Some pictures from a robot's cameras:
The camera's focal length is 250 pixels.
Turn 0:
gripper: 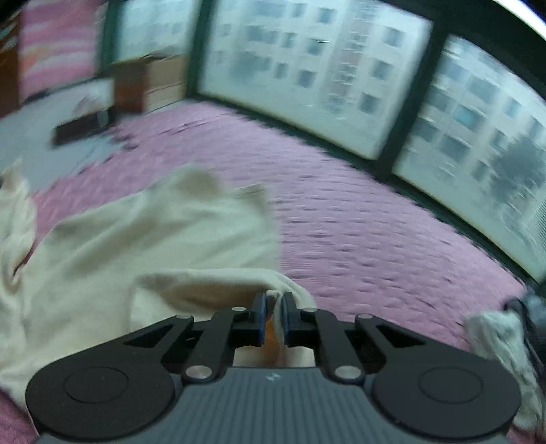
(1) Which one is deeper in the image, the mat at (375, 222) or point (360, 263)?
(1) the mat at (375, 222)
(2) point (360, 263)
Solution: 1
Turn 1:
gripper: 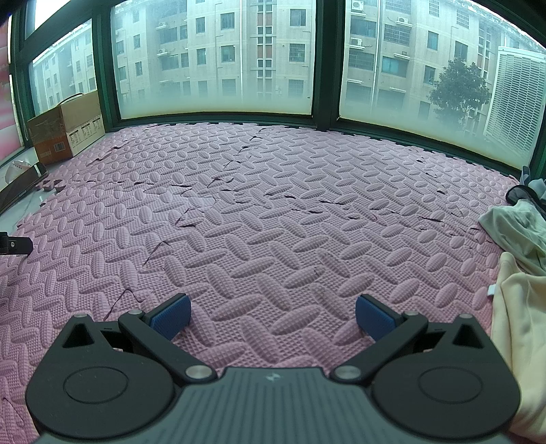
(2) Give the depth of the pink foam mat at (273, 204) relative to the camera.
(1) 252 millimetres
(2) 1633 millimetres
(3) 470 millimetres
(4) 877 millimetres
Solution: 1
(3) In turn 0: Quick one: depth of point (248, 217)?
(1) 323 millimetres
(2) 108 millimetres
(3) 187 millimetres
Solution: 1
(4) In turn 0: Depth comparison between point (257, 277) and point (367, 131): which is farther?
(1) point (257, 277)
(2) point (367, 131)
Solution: 2
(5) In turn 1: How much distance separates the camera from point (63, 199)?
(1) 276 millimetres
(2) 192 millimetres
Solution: 1
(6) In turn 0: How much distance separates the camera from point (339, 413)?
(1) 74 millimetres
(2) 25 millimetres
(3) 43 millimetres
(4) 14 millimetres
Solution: 3
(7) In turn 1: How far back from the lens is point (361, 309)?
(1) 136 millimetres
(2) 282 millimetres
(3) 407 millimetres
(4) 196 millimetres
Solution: 1
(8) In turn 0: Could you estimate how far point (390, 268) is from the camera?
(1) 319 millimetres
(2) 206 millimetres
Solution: 1
